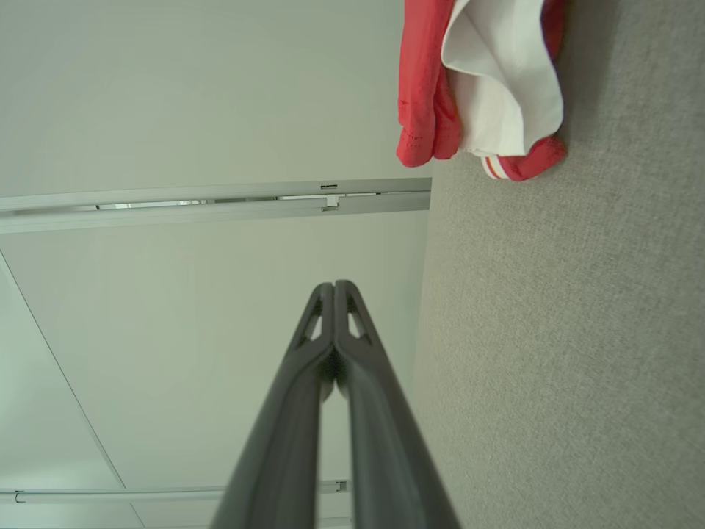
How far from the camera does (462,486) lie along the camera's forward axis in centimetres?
32.8

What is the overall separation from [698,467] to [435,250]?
23.7 cm

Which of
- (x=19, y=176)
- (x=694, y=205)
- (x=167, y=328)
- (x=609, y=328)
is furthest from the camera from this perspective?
(x=167, y=328)

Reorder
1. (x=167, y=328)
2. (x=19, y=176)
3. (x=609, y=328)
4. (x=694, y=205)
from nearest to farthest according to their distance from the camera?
(x=694, y=205)
(x=609, y=328)
(x=19, y=176)
(x=167, y=328)

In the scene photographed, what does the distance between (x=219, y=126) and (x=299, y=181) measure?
0.599 ft

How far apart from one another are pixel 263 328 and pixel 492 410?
67.1 cm

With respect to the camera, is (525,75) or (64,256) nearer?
(525,75)

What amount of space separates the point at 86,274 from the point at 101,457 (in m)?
0.59

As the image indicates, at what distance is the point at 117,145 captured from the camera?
630 mm

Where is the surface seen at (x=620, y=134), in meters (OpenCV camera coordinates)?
(0.103, -0.050, 0.143)

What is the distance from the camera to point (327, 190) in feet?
2.41

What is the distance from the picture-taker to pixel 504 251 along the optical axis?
8.91 inches

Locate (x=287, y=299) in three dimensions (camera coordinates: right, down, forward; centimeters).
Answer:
(-15.0, 8.1, 82.8)

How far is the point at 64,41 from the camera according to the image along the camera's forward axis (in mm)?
543

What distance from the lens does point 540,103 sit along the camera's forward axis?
17.5 centimetres

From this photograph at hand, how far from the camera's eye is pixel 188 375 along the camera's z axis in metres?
0.88

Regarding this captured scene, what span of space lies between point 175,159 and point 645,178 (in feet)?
2.32

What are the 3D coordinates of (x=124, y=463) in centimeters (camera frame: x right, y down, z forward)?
(-66.6, 58.4, 98.9)

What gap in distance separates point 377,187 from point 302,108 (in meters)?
0.21

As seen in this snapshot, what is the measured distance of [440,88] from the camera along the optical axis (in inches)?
8.11

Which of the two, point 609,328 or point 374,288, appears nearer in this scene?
point 609,328

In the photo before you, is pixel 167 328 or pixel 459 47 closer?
pixel 459 47

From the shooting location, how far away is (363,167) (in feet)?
2.39
